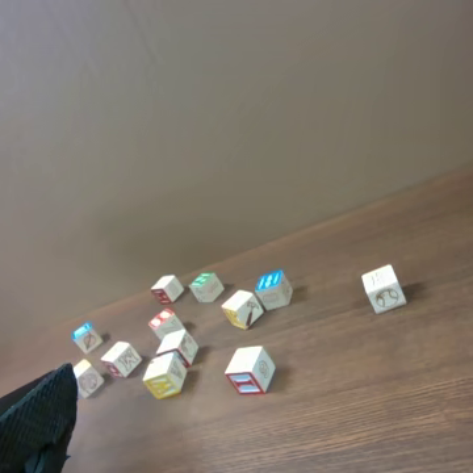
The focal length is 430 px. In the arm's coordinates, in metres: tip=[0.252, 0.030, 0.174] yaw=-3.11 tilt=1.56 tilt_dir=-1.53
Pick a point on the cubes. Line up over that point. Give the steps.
Cubes: at (250, 371)
Spot straight below the gripper: below the picture
Offset right in the picture ≈ -0.108 m
Offset up in the picture ≈ 0.208 m
Picture right, in the arm's axes = (cos(yaw), sin(yaw)) = (cos(-3.11), sin(-3.11)) = (-1.000, -0.032)
Picture up, in the arm's axes = (-sin(yaw), cos(yaw)) = (0.032, -1.000)
Move = offset right · picture right + offset up · picture up = -0.108 · (-1.000, -0.032) + 0.208 · (0.032, -1.000) = (0.115, -0.205) m
Goal = tip + move = (0.252, 0.030) + (0.115, -0.205) = (0.367, -0.175) m
Distance to move = √(0.115² + (-0.205)²) = 0.235 m
Already lined up (within 0.02 m)? 0.235 ≥ 0.02, so no
